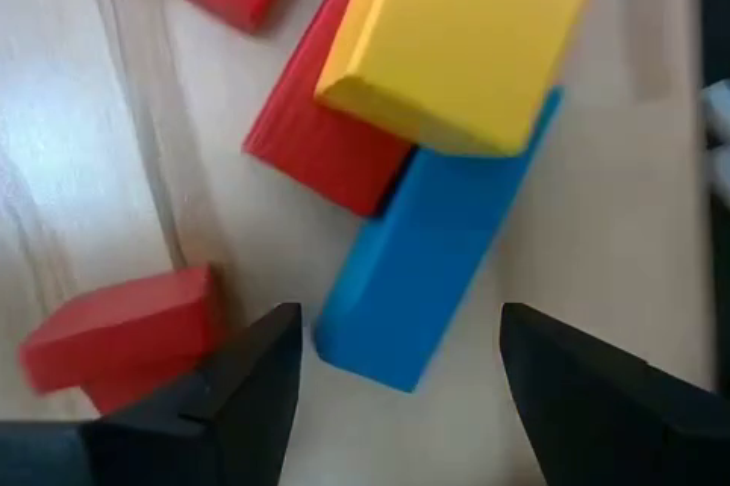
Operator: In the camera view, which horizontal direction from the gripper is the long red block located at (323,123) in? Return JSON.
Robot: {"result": "left"}
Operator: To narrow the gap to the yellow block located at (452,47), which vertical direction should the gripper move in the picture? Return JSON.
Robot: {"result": "up"}
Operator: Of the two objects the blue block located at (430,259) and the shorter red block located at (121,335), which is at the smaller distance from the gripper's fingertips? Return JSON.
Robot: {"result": "blue block"}
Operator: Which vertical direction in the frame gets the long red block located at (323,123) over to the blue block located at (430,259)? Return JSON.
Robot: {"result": "down"}
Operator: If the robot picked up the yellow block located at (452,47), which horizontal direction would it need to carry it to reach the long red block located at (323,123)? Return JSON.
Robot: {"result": "left"}
